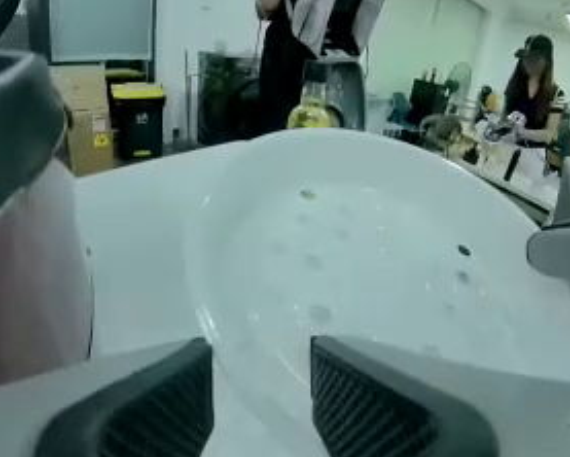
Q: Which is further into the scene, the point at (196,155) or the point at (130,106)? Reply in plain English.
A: The point at (130,106) is more distant.
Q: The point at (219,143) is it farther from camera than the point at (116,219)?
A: yep
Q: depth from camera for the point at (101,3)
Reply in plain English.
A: It's 1.86 m away.
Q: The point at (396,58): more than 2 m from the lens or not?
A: yep
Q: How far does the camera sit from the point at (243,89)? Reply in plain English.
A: It's roughly 1.93 m from the lens.
